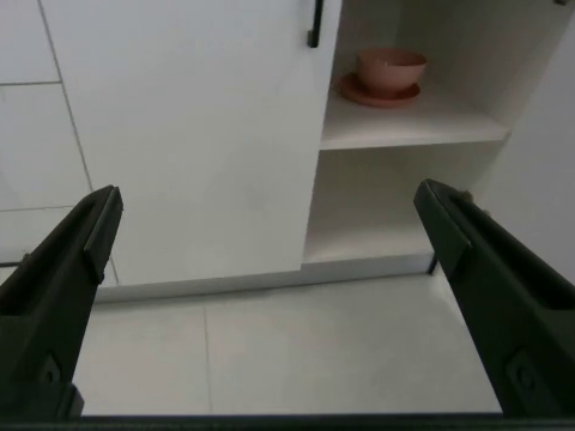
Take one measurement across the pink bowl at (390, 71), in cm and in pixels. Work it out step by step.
Real size ~ 12.7 cm
Edge pixels: (357, 71), (423, 71)
Size in pixels = 423 - 357 = 66 px
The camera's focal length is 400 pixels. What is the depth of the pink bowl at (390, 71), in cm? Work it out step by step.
Depth = focal length * real size / size in pixels = 400 * 12.7 / 66 = 77.0 cm
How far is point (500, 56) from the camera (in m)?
0.75
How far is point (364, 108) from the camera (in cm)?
79.8
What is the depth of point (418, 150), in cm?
100.3
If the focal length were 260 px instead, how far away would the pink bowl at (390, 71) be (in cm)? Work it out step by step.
Depth = focal length * real size / size in pixels = 260 * 12.7 / 66 = 50.0 cm
